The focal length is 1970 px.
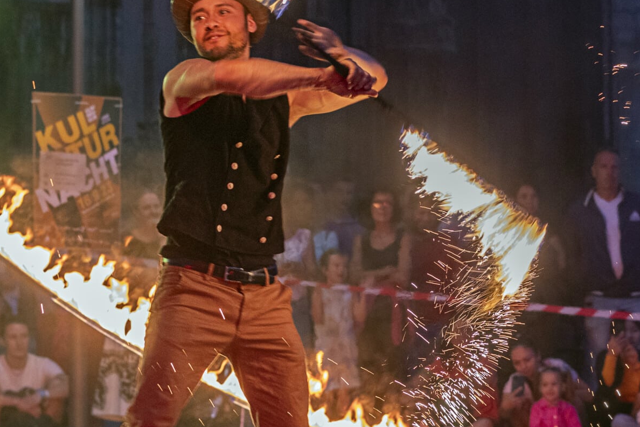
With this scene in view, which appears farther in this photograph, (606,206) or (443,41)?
(443,41)

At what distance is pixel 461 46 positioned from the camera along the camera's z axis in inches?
929

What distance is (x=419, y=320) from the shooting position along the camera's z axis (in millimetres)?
14718

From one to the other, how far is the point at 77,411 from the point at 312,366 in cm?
192

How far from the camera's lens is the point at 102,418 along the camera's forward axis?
1535 cm

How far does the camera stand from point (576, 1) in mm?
23939

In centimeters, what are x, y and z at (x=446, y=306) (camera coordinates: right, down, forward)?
(94, 69, 1464)

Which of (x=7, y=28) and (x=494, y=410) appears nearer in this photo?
(x=494, y=410)

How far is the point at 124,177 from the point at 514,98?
5.43 meters

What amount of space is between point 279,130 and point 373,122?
55.2 ft

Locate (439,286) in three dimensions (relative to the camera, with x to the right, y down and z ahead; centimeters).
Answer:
(92, 56, 1506)

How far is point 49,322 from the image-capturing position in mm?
15844

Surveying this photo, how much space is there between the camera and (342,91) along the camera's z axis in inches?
232

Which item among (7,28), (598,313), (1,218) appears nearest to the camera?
(1,218)

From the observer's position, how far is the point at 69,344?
50.5 feet

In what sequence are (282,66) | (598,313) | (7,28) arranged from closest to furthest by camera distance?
(282,66) < (598,313) < (7,28)

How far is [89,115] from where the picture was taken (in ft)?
48.9

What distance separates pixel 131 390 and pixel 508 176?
32.1ft

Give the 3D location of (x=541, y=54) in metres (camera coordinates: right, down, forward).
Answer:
(2.69, -1.93, 23.89)

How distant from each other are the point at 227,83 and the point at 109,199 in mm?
9279

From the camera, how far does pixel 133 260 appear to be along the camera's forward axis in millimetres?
15553

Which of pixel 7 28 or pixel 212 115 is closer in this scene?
pixel 212 115

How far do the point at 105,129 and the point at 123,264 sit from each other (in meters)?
1.35
